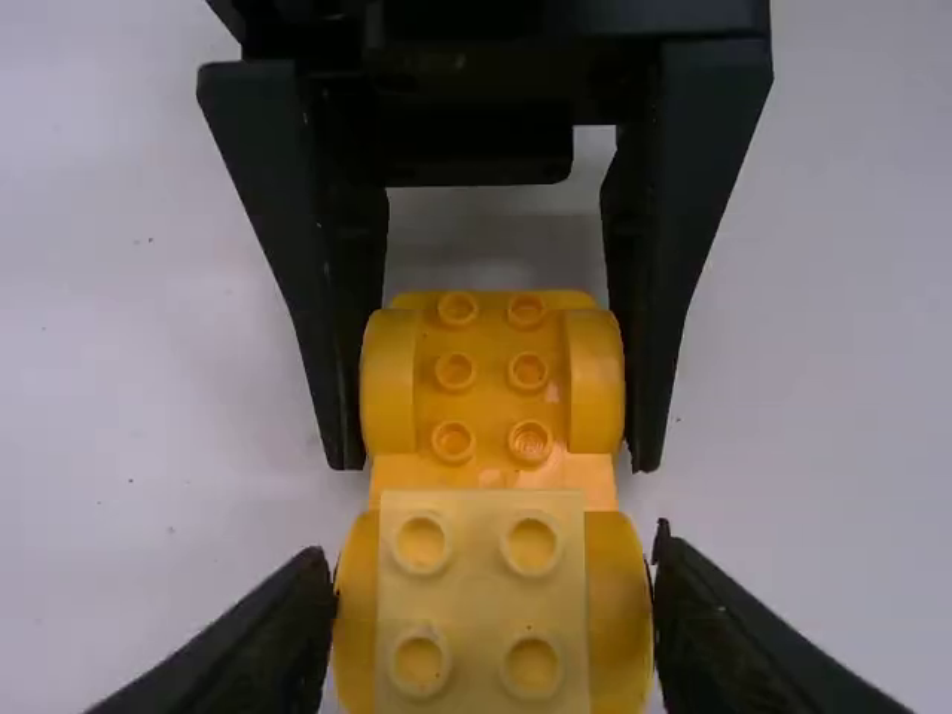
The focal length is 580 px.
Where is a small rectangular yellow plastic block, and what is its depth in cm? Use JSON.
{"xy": [481, 576], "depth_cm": 10.0}
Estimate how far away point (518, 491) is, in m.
0.10
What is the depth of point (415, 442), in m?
0.12
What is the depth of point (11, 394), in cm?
15.2
